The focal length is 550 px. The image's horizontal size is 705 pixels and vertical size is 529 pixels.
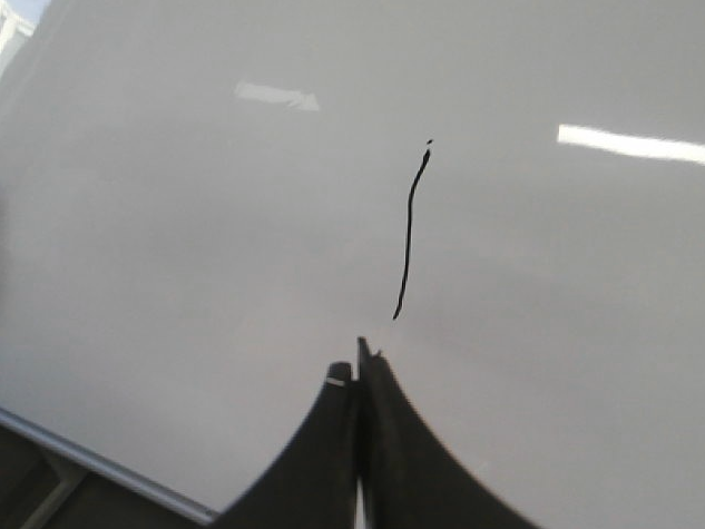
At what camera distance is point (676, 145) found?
313 millimetres

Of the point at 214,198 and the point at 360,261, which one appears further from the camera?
the point at 214,198

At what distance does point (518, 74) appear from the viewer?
340 mm

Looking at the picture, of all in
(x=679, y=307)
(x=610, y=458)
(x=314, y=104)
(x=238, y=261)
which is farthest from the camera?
(x=238, y=261)

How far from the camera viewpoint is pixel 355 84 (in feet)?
1.254

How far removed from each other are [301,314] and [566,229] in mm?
203

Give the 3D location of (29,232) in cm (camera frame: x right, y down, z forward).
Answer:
(-31.5, -3.2, 53.8)

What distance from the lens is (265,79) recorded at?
41.0 centimetres

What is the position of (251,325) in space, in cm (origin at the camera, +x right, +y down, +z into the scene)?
(-8.3, 5.0, 45.1)

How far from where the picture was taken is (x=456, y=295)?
37.8 cm

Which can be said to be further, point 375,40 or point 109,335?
point 109,335

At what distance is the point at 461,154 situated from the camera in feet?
1.184

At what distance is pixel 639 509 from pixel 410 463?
352 millimetres

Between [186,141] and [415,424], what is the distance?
409mm

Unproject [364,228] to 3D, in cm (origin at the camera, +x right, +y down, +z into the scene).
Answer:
(0.9, -2.6, 39.6)

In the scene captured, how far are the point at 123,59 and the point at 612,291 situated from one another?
41.7 cm

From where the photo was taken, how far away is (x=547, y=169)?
0.342m

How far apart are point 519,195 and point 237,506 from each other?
12.46 inches

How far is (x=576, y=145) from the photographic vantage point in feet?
1.095

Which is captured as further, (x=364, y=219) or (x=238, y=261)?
(x=238, y=261)

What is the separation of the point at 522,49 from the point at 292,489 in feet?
1.086

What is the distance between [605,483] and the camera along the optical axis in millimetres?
360

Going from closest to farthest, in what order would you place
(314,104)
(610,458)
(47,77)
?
1. (610,458)
2. (314,104)
3. (47,77)
